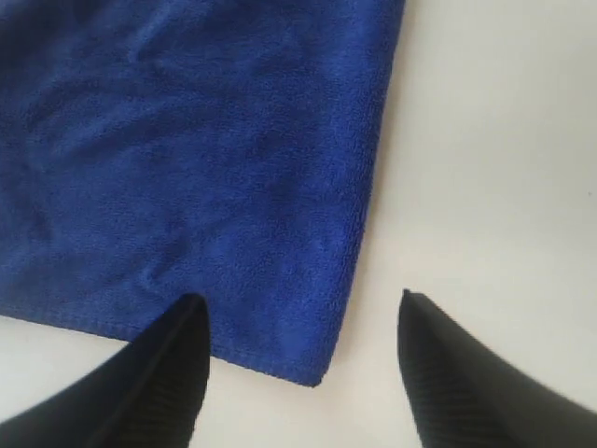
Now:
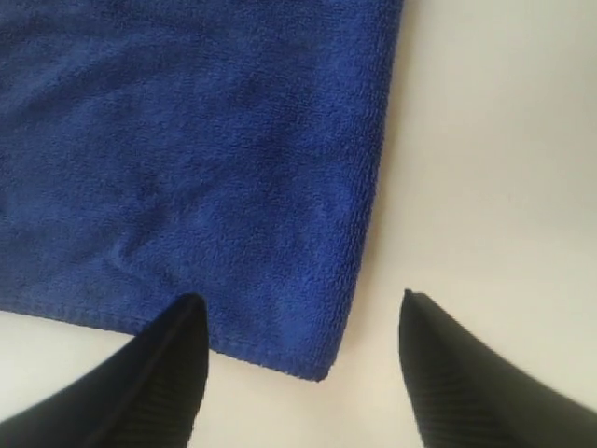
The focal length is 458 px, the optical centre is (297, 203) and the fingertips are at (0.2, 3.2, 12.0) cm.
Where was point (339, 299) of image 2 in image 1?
[332, 318]
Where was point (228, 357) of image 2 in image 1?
[237, 367]
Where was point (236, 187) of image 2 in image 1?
[249, 223]
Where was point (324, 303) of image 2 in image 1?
[320, 322]
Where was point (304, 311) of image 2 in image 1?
[303, 328]
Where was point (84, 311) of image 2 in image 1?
[114, 325]
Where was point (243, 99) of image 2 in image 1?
[258, 152]
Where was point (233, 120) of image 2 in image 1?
[249, 169]
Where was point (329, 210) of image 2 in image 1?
[326, 244]
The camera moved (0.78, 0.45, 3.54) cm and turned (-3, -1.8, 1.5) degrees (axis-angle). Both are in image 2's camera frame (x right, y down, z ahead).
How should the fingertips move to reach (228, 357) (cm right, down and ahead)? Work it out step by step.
Match in image 1: (237, 367)
Lens distortion: small
With the camera's turn undone = (237, 367) rotated by (3, 1.8, -1.5) degrees = (256, 341)
Shift in x = 256 - 228 = 28 px
Pixels from centre = 256 - 297 = -41 px
Depth = (focal length * move right - pixels from centre * move ahead) / shift = (458 * 0.78 - (-41) * 3.54) / 28 = (357.24 - (-145.14)) / 28 = 502.38 / 28 = 17.9 cm
Right of the camera = (x - centre x) * depth / focal length = (228 - 297) * 17.9 / 458 = -2.7 cm
Down from the camera = (y - centre y) * depth / focal length = (357 - 203) * 17.9 / 458 = 6.0 cm
From the fingertips = (right, down, depth) - fingertips = (-2.7, 6.0, 17.9) - (0.2, 3.2, 12.0) = (-2.9, 2.8, 5.9) cm
If I closed now, would that point be between the fingertips? no
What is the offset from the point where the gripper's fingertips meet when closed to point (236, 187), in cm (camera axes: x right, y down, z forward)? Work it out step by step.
Match in image 1: (249, 223)
Lens distortion: small
With the camera's turn undone = (249, 223) rotated by (3, 1.8, -1.5) degrees = (264, 200)
Shift in x = 264 - 236 = 28 px
Pixels from centre = 264 - 297 = -33 px
Depth = (focal length * move right - pixels from centre * move ahead) / shift = (458 * 0.78 - (-33) * 3.54) / 28 = (357.24 - (-116.82)) / 28 = 474.06 / 28 = 16.9 cm
Right of the camera = (x - centre x) * depth / focal length = (236 - 297) * 16.9 / 458 = -2.3 cm
Down from the camera = (y - centre y) * depth / focal length = (187 - 203) * 16.9 / 458 = -0.6 cm
From the fingertips = (right, down, depth) - fingertips = (-2.3, -0.6, 16.9) - (0.2, 3.2, 12.0) = (-2.5, -3.8, 4.9) cm
If I closed now, would that point be between the fingertips? no
